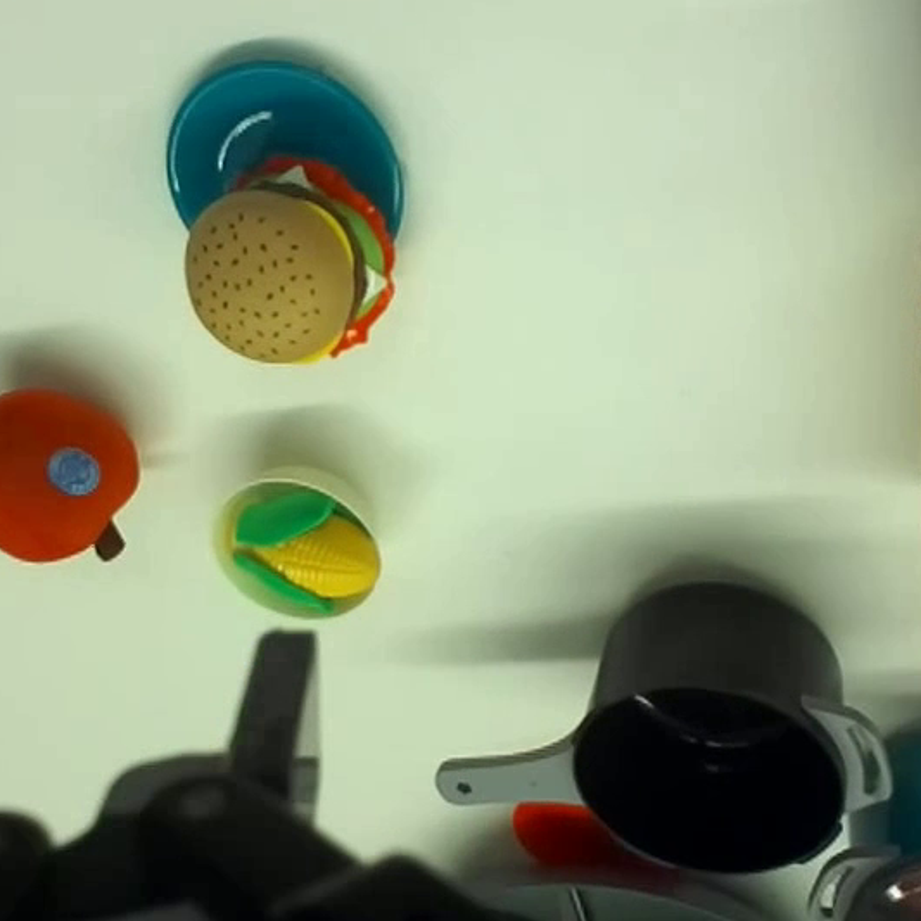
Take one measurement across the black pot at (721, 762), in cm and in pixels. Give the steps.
Physical size ≈ 11.9 cm
Edge pixels: (598, 673), (761, 869)
Apparent size = √((761 − 598)² + (869 − 673)²) = 255 px
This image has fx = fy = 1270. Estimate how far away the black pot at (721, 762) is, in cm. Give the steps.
Depth = focal length × physical size ÷ apparent size = 1270 × 11.9 ÷ 255 = 59.3 cm
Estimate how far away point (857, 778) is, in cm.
52.4
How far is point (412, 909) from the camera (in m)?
0.093
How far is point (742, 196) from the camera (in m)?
0.476
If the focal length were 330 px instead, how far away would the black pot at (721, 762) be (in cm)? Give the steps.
Depth = focal length × physical size ÷ apparent size = 330 × 11.9 ÷ 255 = 15.4 cm
